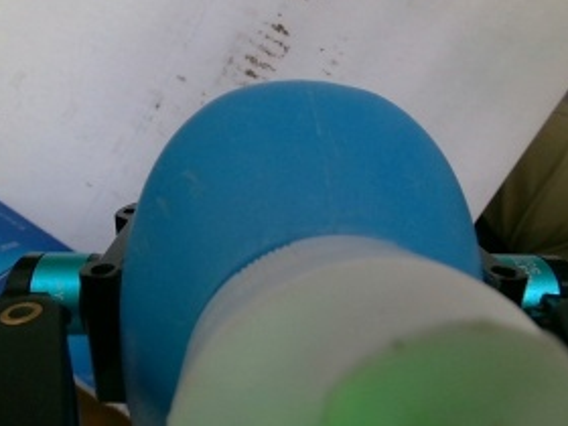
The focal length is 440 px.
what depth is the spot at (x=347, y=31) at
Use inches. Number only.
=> 15.3
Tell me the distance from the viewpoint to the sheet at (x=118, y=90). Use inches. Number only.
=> 14.9
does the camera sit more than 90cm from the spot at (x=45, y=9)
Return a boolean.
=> False
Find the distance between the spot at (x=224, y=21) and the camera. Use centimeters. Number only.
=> 38.0
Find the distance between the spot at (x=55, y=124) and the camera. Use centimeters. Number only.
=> 37.6
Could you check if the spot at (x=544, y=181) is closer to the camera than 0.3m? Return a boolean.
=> False
